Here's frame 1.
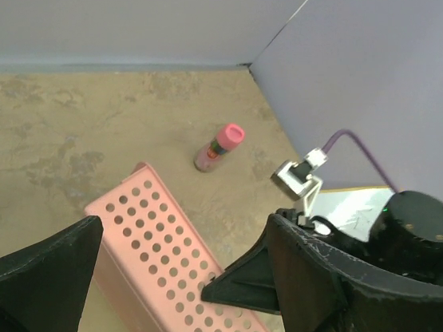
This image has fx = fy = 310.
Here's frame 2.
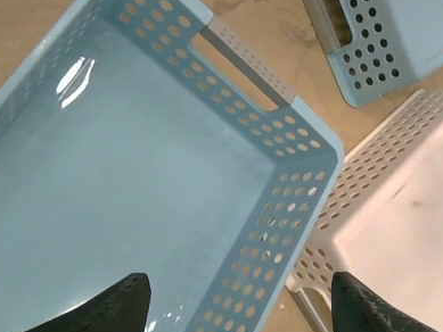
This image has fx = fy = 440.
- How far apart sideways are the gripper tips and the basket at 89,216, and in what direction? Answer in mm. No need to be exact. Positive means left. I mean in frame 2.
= +120
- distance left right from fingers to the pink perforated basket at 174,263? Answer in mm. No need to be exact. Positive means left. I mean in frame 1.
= +19
